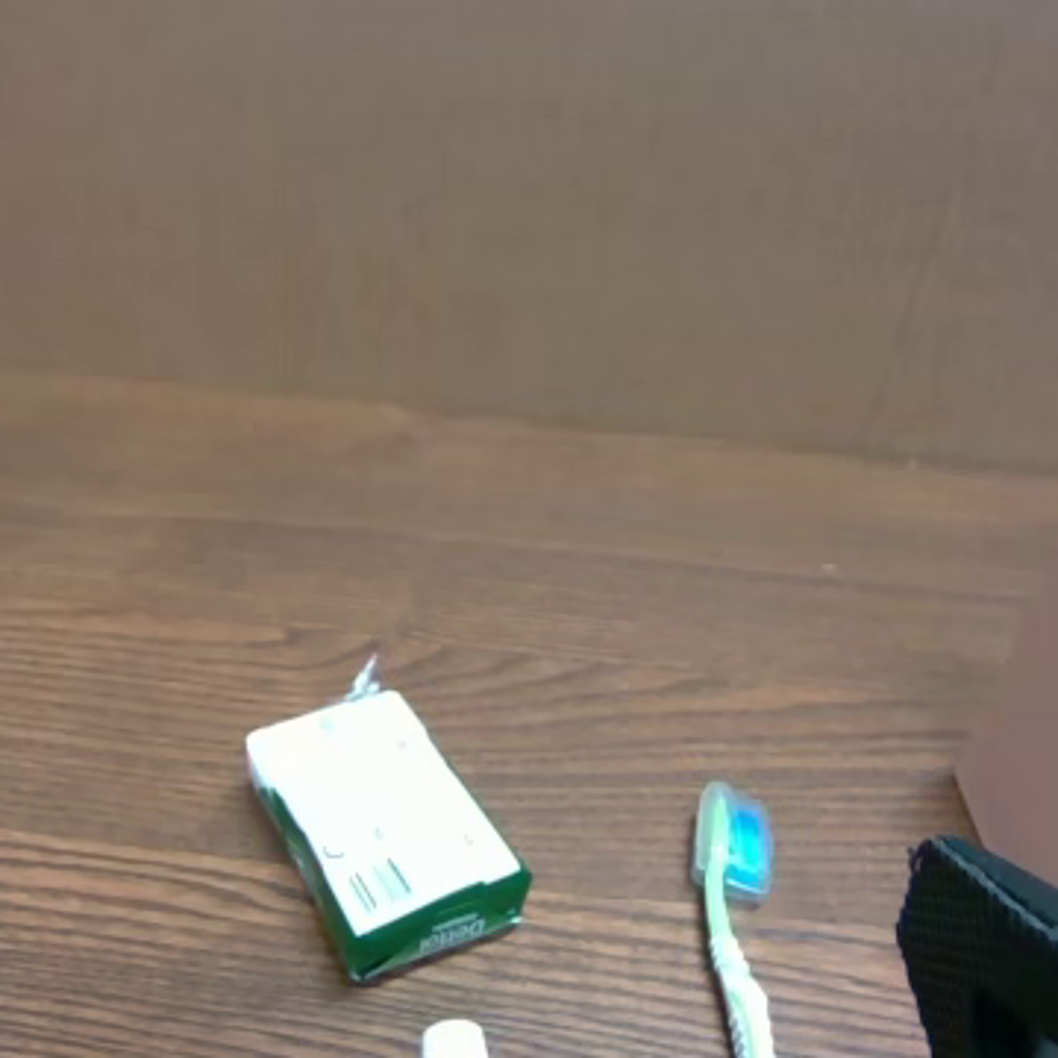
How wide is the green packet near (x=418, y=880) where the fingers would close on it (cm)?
5.4

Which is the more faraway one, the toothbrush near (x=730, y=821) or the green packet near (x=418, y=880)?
toothbrush

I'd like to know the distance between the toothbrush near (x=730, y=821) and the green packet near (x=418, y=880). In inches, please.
4.4

